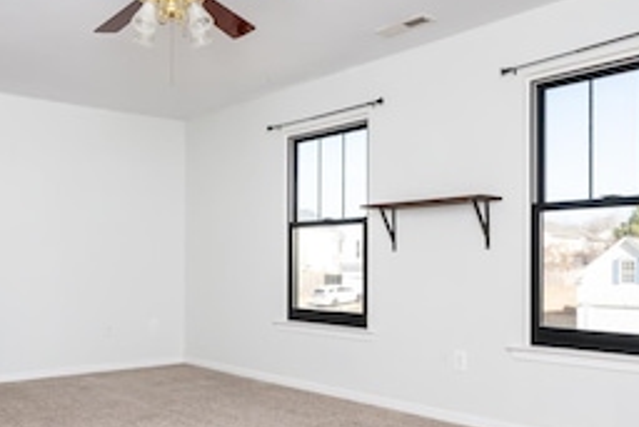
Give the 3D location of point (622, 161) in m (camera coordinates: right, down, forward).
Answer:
(1.66, -0.27, 4.07)

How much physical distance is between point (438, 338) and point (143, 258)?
326cm

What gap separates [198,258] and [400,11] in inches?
138

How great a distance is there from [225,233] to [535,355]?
325 cm

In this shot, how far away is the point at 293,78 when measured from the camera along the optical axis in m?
5.64

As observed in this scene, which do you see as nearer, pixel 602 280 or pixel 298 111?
pixel 602 280

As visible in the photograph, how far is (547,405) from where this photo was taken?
13.6 feet

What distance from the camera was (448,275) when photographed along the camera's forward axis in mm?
4676

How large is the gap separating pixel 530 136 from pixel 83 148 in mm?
4003

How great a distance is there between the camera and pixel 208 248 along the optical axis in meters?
6.67

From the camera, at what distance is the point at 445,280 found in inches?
185

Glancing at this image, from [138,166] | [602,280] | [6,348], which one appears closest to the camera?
[602,280]

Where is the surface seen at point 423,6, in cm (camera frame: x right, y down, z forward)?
(57, -122, 419)

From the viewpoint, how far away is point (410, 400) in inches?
189

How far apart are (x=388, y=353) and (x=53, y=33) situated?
324cm

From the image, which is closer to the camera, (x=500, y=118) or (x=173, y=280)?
(x=500, y=118)

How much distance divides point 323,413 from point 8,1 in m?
3.36

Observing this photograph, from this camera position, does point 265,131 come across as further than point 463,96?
Yes

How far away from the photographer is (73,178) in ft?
20.0

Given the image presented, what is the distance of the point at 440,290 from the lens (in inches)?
186

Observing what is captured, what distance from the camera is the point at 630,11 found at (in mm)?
3993

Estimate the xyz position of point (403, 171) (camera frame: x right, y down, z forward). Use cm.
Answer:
(56, -29, 501)

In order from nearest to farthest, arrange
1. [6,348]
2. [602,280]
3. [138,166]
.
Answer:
1. [602,280]
2. [6,348]
3. [138,166]
